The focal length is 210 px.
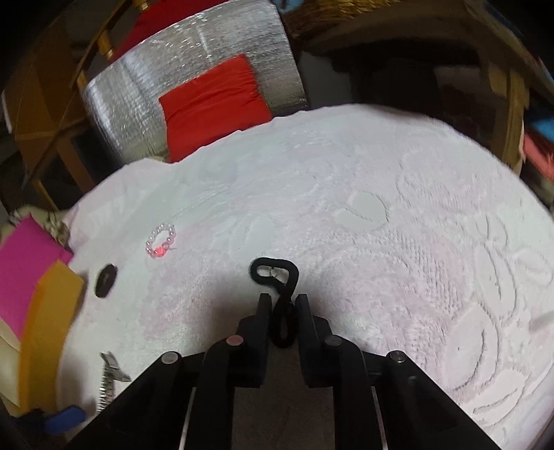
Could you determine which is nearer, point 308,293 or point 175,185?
point 308,293

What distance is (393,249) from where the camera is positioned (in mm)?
137

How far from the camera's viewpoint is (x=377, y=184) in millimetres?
189

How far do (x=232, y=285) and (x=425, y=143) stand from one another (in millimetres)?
300

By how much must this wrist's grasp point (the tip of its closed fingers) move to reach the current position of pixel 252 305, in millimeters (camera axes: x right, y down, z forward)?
(-20, 5, 9)

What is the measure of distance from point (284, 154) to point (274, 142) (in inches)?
2.98

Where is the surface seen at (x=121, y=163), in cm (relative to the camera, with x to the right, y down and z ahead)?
(-83.2, -42.3, 82.5)

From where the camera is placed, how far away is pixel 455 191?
0.500ft

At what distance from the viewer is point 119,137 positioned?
732 mm

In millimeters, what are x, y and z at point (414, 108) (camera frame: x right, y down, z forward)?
(494, -498, 546)

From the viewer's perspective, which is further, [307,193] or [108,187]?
[108,187]

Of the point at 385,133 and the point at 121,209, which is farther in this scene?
the point at 121,209

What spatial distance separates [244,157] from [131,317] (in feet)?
0.949

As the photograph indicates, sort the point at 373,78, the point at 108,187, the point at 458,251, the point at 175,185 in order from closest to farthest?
the point at 458,251
the point at 175,185
the point at 108,187
the point at 373,78

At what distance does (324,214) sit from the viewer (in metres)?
0.181

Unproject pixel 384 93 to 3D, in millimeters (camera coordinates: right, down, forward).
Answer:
(447, -643, 656)

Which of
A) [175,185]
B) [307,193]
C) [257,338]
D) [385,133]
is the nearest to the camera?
[257,338]

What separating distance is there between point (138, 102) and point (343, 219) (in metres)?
1.058

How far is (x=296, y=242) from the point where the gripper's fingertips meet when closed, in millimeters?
56

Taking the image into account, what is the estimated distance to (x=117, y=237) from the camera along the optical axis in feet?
0.988

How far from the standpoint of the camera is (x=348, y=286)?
5.11 inches

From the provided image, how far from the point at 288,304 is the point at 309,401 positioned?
2.41 inches

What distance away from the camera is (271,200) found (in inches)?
8.48

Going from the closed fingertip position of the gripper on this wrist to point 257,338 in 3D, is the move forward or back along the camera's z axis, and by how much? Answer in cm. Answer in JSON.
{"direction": "back", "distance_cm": 4.7}

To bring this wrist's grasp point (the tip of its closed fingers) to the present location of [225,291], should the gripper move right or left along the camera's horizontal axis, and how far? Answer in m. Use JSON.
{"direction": "left", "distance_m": 0.041}

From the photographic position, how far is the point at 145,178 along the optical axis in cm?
48.9

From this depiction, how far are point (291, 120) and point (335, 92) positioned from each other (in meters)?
0.586
